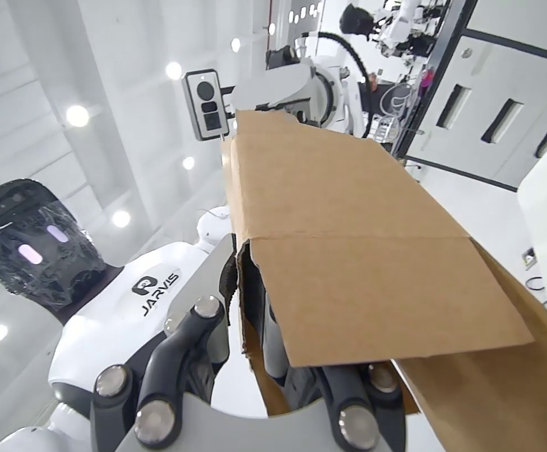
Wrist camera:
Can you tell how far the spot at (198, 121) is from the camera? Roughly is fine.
The camera is 11 inches from the spot at (198, 121).
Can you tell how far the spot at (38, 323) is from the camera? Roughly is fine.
The camera is 128 inches from the spot at (38, 323).
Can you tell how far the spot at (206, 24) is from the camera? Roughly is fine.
The camera is 198 inches from the spot at (206, 24).
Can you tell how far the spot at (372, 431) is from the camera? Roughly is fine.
The camera is 2 inches from the spot at (372, 431).
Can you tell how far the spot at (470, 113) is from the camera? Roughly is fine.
The camera is 29 inches from the spot at (470, 113).
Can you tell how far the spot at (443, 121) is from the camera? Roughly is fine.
The camera is 31 inches from the spot at (443, 121).
